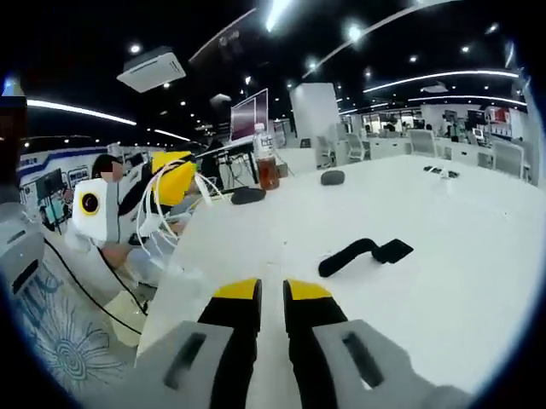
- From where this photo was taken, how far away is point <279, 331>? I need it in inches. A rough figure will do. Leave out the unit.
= 5
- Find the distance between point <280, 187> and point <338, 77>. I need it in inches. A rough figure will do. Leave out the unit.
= 201
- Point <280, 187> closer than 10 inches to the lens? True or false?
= False
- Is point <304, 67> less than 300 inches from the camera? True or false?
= True
